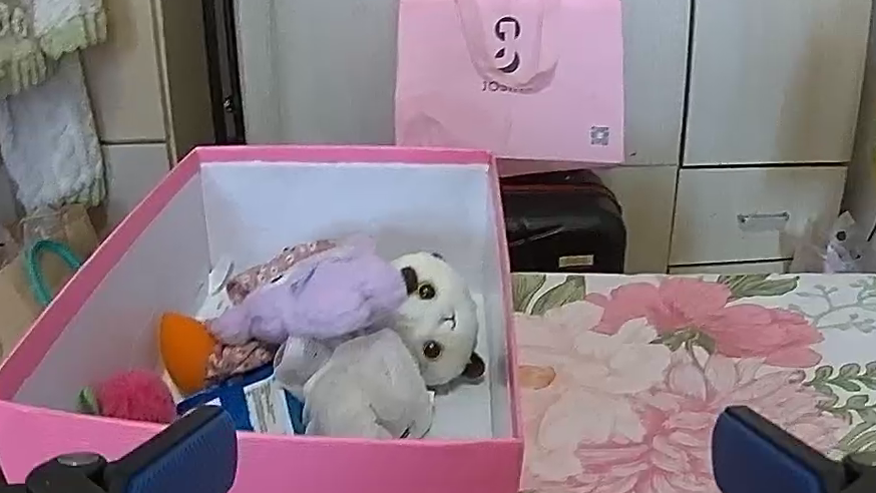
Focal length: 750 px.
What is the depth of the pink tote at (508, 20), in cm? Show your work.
Real span ≈ 31.0 cm
Endpoints: (399, 19), (621, 22)
Apparent span = √((621 − 399)² + (22 − 19)²) = 222 px
Depth = focal length × real span ÷ apparent span = 750 × 31.0 ÷ 222 = 104.7 cm
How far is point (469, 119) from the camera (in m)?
1.01
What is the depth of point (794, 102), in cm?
118.0
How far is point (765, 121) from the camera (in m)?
1.19
